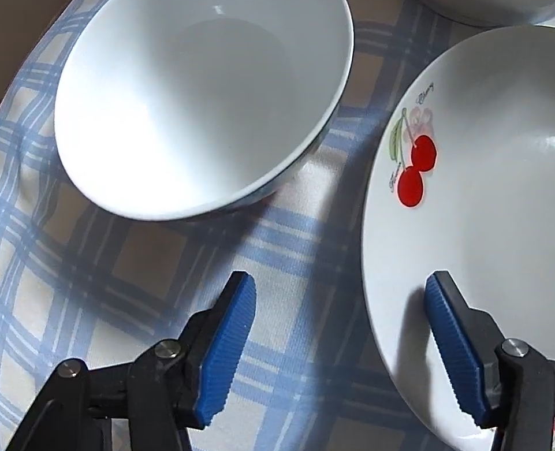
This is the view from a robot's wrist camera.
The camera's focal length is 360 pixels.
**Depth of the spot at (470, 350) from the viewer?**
Around 7.1 cm

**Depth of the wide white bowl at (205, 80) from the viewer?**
Around 14.5 cm

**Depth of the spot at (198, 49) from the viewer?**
Around 13.9 cm

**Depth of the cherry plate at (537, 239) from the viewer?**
Around 11.8 cm

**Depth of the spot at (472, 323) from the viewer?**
Around 7.9 cm

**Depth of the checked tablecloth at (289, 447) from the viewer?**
Around 12.1 cm

